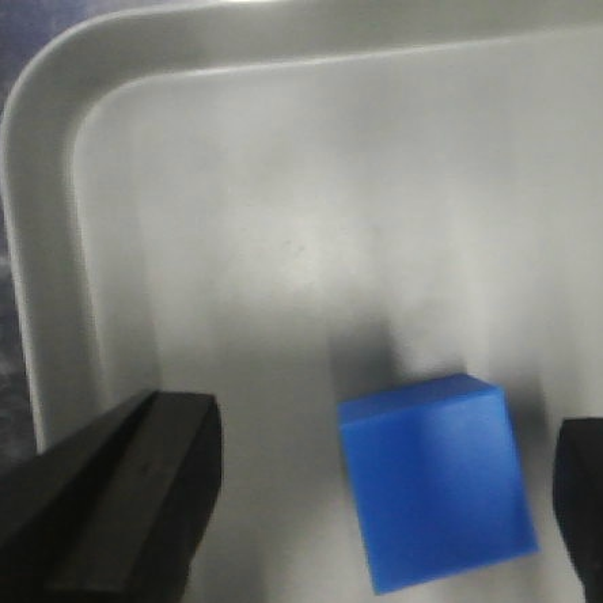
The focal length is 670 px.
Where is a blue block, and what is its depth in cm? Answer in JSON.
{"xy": [431, 451], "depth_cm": 13.5}
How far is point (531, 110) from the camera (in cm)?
17.9
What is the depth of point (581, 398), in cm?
18.4
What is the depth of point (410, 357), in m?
0.17
